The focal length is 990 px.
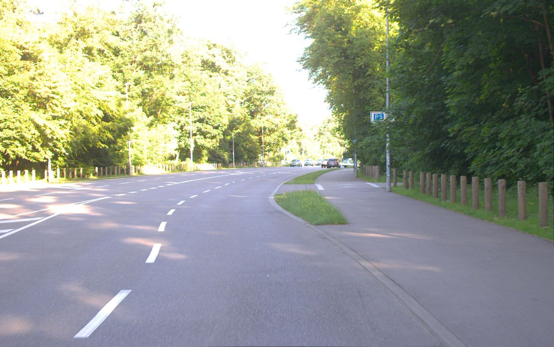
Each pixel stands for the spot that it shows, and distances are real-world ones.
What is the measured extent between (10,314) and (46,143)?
184 feet

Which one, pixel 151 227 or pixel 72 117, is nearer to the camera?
pixel 151 227

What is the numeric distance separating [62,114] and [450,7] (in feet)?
146

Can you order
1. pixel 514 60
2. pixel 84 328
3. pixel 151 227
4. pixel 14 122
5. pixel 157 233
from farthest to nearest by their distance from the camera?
pixel 14 122 > pixel 514 60 > pixel 151 227 > pixel 157 233 > pixel 84 328

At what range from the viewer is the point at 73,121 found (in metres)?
68.7

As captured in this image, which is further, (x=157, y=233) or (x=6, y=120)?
(x=6, y=120)

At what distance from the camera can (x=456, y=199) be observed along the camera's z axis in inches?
1147

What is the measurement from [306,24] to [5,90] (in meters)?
24.1

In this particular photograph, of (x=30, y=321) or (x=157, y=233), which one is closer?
(x=30, y=321)

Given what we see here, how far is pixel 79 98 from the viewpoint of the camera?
65168 mm

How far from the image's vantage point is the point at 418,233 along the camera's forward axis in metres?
18.3

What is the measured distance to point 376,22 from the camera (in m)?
60.7

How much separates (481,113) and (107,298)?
2215cm

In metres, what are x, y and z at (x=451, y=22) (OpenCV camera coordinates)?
(4.73, -3.91, 26.55)

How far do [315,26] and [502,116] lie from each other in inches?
1499

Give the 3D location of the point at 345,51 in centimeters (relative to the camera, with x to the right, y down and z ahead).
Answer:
(429, -719, 6031)

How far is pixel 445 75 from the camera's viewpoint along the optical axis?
1394 inches

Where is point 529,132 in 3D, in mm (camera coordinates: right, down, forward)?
(6739, -987, 26158)

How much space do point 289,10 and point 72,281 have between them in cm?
5606

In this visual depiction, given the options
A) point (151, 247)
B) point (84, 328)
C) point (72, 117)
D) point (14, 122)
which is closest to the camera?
point (84, 328)

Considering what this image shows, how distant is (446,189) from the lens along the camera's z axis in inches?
1356

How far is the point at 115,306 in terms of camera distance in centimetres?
1003

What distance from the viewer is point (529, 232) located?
1783 cm
